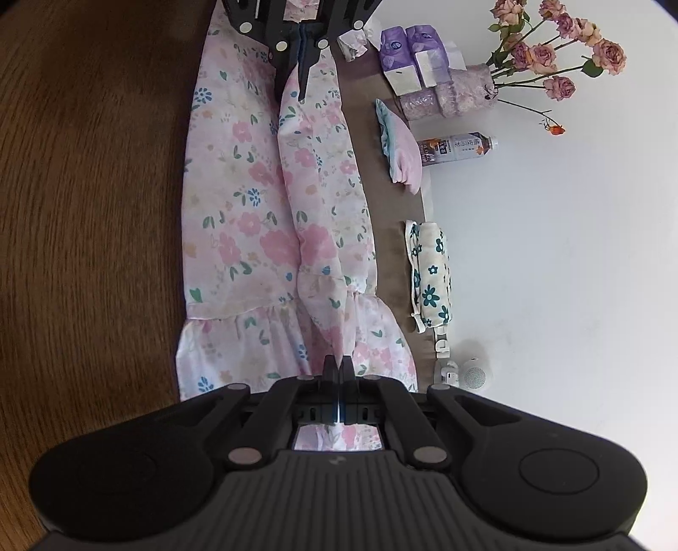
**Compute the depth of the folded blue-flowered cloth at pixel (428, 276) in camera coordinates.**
around 19.3in

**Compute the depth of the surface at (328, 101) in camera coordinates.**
around 9.5in

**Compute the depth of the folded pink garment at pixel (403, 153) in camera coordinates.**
around 17.5in

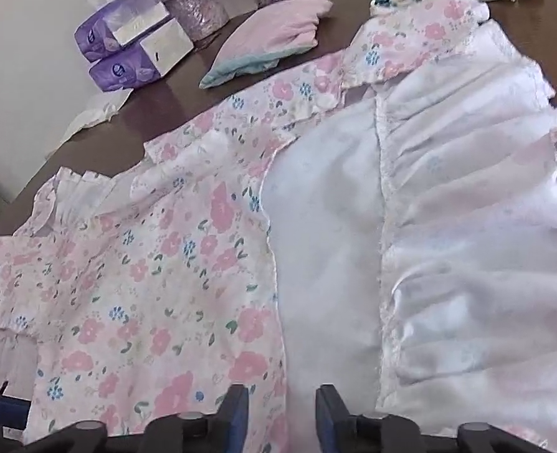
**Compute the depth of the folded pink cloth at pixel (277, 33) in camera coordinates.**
around 18.2in

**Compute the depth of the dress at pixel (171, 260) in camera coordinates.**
around 11.3in

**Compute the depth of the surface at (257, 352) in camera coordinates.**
around 7.9in

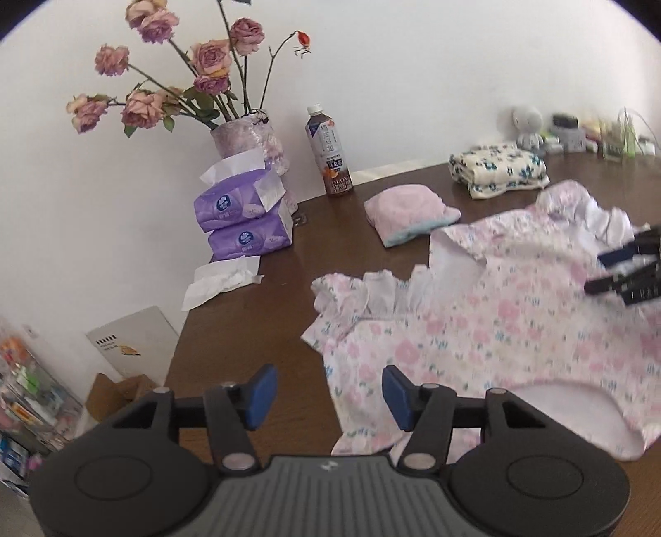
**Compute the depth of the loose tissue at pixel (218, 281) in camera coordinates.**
around 19.2in

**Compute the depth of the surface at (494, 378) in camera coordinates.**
around 9.0in

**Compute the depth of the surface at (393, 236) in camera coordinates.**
around 16.8in

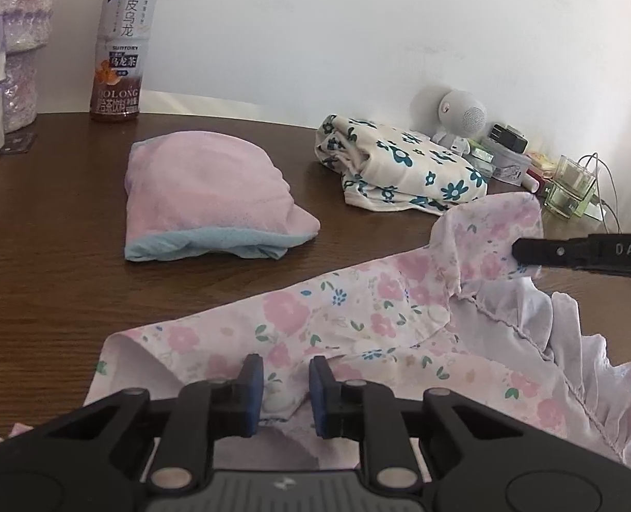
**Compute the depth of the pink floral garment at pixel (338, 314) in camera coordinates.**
around 7.8in

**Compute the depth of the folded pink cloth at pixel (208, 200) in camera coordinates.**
around 9.0in

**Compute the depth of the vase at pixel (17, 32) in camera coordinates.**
around 9.6in

